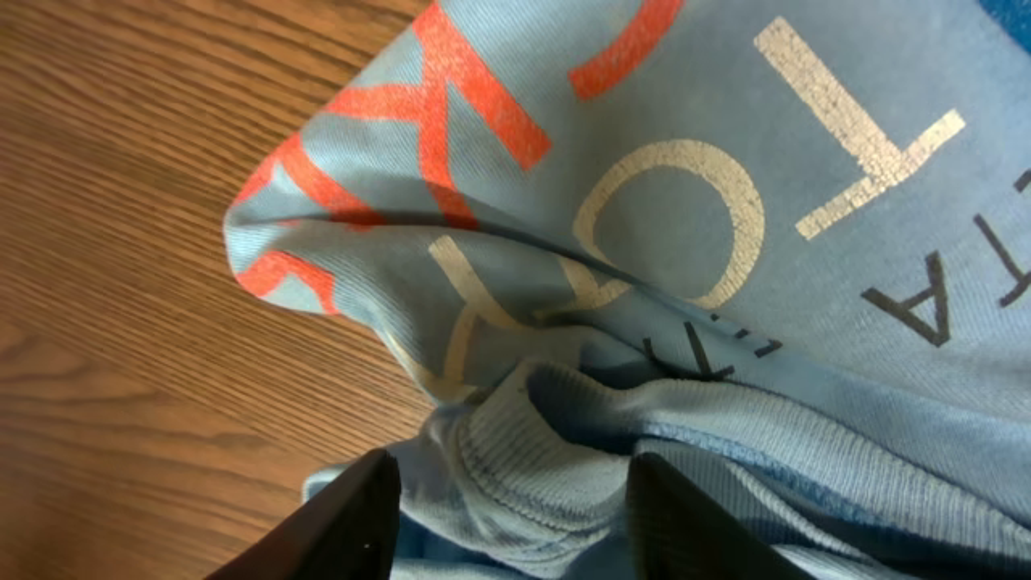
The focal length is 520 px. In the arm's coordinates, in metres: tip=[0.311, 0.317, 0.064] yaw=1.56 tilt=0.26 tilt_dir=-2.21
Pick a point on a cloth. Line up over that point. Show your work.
Cloth: pixel (656, 210)
Where the gripper would land: (521, 448)
Gap right in the picture ≈ 0.024 m
Gap up in the picture ≈ 0.046 m
Picture right, in the arm's axes = (cos(yaw), sin(yaw)) = (cos(1.56), sin(1.56)) = (0.011, 1.000)
Picture up, in the arm's axes = (-sin(yaw), cos(yaw)) = (-1.000, 0.011)
Move = gap right × picture right + gap up × picture up = 0.024 × (0.011, 1.000) + 0.046 × (-1.000, 0.011) = (-0.046, 0.025) m
Target = tip + move = (0.311, 0.317) + (-0.046, 0.025) = (0.265, 0.342) m
Distance to move = √((-0.046)² + 0.025²) = 0.052 m
Lined up before moving (within 0.02 m)? 0.052 ≥ 0.02, so no
